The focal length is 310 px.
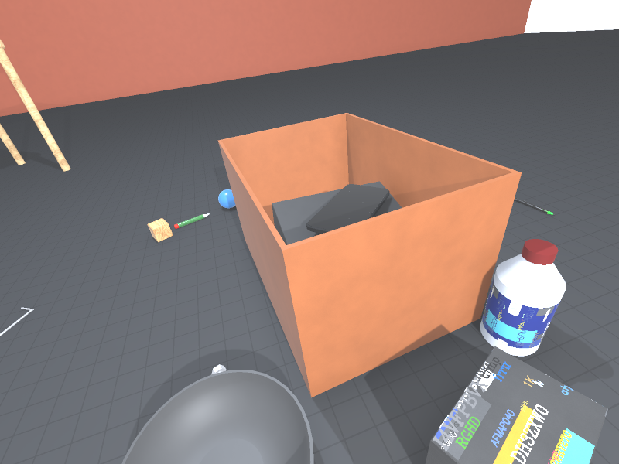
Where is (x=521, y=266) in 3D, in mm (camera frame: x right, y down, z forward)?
(235, 38, 340)

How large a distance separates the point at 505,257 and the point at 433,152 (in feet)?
0.847

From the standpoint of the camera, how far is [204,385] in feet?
1.150

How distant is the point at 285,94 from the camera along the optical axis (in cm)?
224.2

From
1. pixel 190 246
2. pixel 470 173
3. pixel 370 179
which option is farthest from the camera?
pixel 190 246

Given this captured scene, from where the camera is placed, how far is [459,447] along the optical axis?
23.8 cm

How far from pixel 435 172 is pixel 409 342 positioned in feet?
0.760

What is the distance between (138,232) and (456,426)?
757mm

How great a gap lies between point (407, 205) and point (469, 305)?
0.596 ft

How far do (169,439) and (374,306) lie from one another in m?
0.258

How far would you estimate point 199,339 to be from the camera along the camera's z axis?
0.459 m

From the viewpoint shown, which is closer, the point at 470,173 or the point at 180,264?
the point at 470,173

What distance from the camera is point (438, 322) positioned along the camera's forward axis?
39.6 centimetres

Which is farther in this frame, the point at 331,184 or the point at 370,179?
the point at 331,184

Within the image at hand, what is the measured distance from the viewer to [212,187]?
0.939 meters

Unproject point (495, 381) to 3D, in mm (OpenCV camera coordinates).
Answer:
(168, 135, 277)

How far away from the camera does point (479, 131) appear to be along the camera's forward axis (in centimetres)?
109.4

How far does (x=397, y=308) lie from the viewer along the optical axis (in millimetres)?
346

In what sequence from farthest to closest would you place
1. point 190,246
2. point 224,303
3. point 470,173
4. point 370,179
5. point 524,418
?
point 190,246
point 370,179
point 224,303
point 470,173
point 524,418

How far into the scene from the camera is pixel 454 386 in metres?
0.359

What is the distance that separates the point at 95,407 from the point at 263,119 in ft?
4.929

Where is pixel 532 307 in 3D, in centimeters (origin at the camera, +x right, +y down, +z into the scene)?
(24.5, 8.3, 33.7)

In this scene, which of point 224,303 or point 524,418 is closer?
point 524,418
